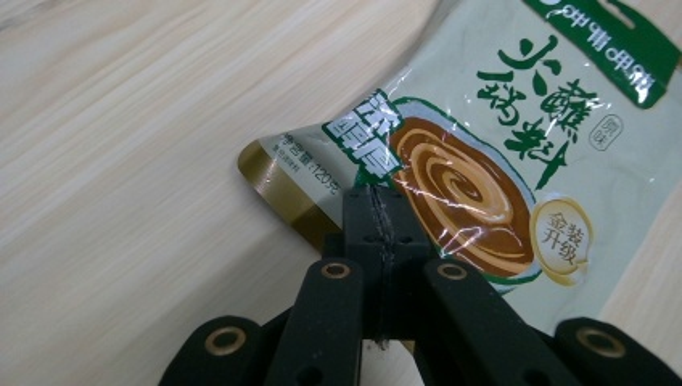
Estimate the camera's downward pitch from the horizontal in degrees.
73

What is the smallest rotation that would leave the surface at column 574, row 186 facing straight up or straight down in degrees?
3

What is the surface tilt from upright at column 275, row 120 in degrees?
90

